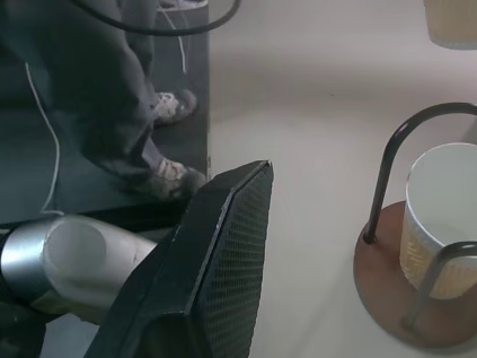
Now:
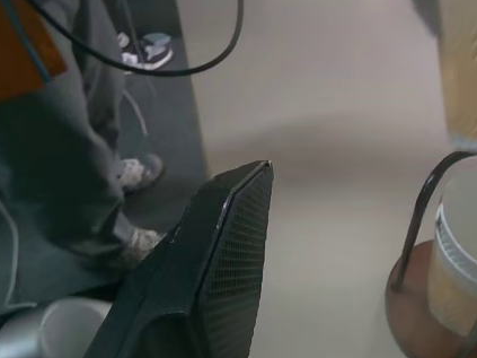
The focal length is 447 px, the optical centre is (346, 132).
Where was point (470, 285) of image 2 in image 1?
[427, 246]
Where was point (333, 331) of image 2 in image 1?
[300, 273]
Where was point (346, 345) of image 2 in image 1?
[311, 287]
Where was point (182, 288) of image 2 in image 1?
on the gripper
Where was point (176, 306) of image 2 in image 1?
on the gripper
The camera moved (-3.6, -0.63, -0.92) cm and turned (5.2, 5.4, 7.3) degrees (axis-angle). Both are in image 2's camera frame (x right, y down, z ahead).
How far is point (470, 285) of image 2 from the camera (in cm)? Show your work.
In image 1: (427, 246)
Lens distortion: small
Without the rotation = (427, 246) rotated by (-5.2, -5.4, -7.3) degrees = (402, 279)
Disparity in x = 402 - 470 = -68 px
Pixels from centre = 402 - 346 = 56 px
Depth = (focal length × move right - pixels from centre × move ahead) / disparity = (447 × (-3.6) - 56 × (-0.92)) / (-68) = (-1609.2 - (-51.52)) / (-68) = -1557.68 / (-68) = 22.9 cm
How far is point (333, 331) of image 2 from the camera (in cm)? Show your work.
In image 1: (300, 273)
Lens distortion: small
Without the rotation = (300, 273) rotated by (-5.2, -5.4, -7.3) degrees = (277, 329)
Disparity in x = 277 - 333 = -56 px
Pixels from centre = 277 - 346 = -69 px
Depth = (focal length × move right - pixels from centre × move ahead) / disparity = (447 × (-3.6) - (-69) × (-0.92)) / (-56) = (-1609.2 - 63.48) / (-56) = -1672.68 / (-56) = 29.9 cm
